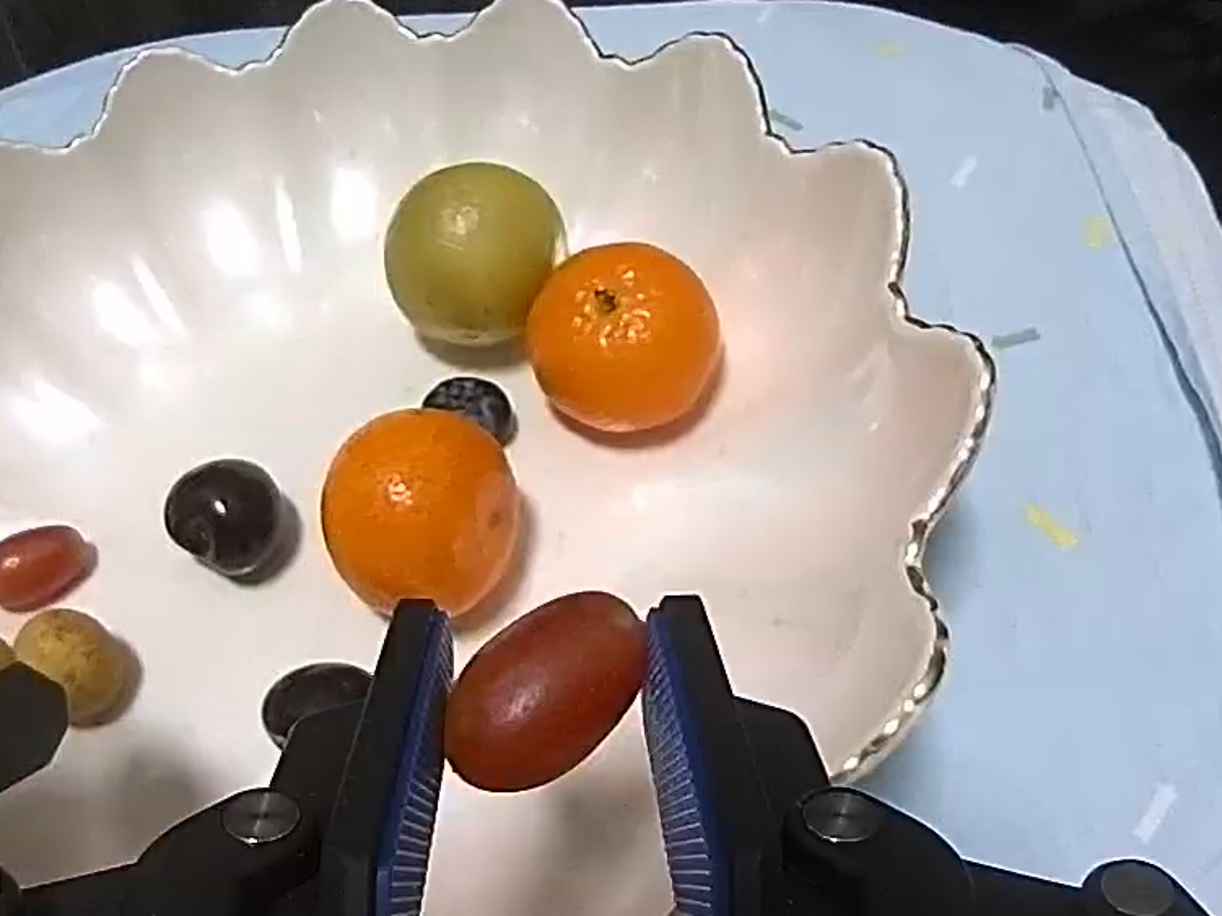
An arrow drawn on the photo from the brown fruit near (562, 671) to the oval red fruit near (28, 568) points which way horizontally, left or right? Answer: left
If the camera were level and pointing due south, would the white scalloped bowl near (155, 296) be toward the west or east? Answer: east
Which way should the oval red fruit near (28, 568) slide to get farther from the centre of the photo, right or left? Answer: left
